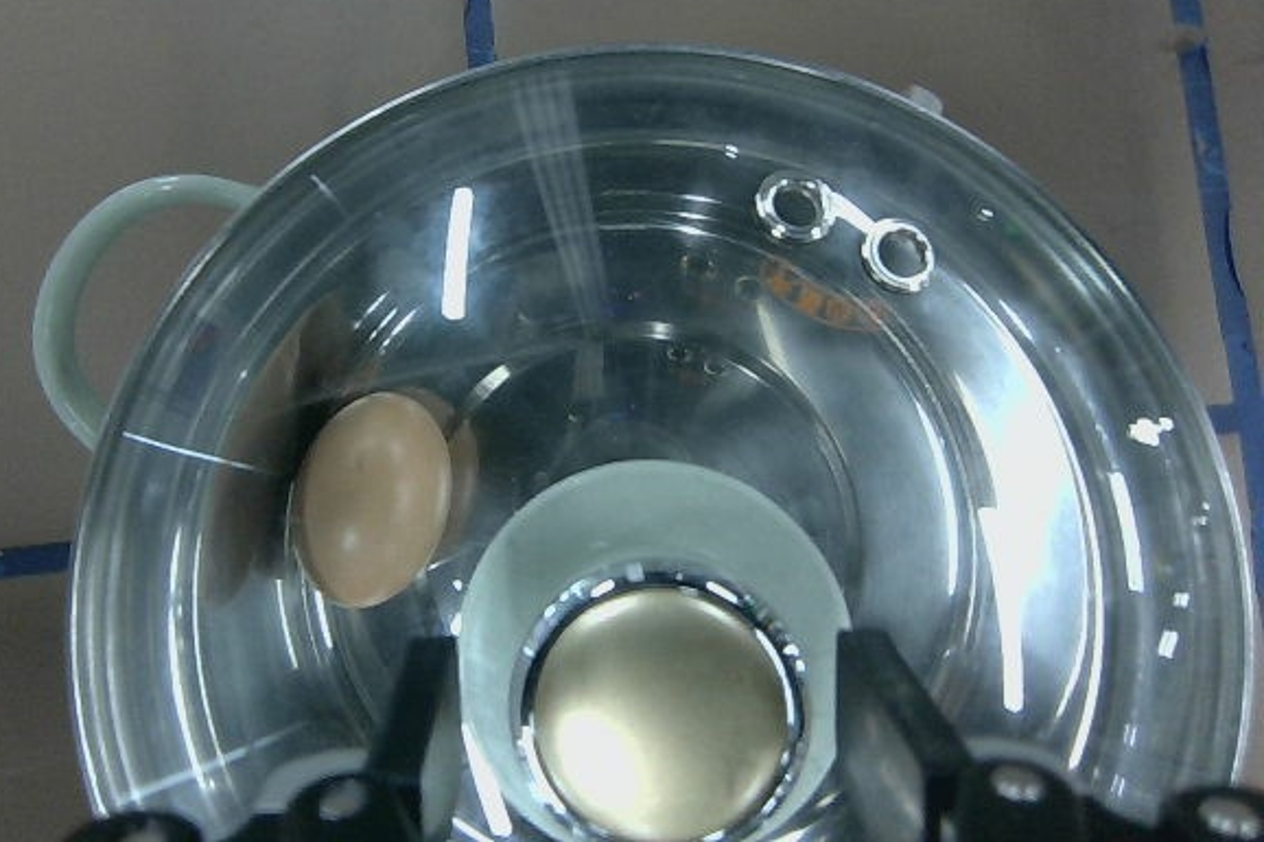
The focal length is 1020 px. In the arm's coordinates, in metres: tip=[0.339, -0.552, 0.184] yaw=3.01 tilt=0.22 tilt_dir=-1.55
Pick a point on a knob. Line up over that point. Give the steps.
Knob: at (663, 714)
Going straight down, the gripper lands at: (643, 683)
Gap right in the picture ≈ 0.003 m
Gap up in the picture ≈ -0.002 m
Picture right, in the arm's axes = (cos(yaw), sin(yaw)) = (cos(3.01), sin(3.01)) = (-0.991, 0.131)
Picture up, in the arm's axes = (-sin(yaw), cos(yaw)) = (-0.131, -0.991)
Move = gap right × picture right + gap up × picture up = 0.003 × (-0.991, 0.131) + (-0.002) × (-0.131, -0.991) = (-0.003, 0.002) m
New position = tip + move = (0.339, -0.552) + (-0.003, 0.002) = (0.336, -0.550) m
Length of the move = √((-0.003)² + 0.002²) = 0.004 m
Lined up to begin with (within 0.02 m)? 0.004 < 0.02, so yes
